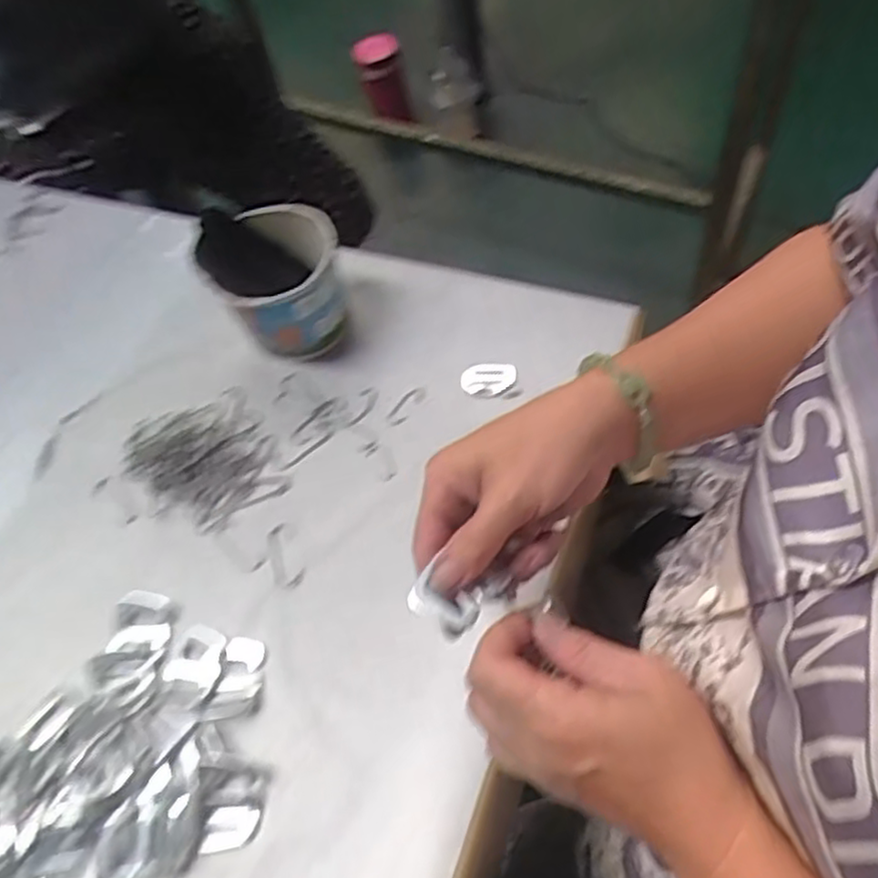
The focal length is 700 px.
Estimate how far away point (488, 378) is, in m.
0.508
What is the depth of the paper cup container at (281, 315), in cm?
52.0
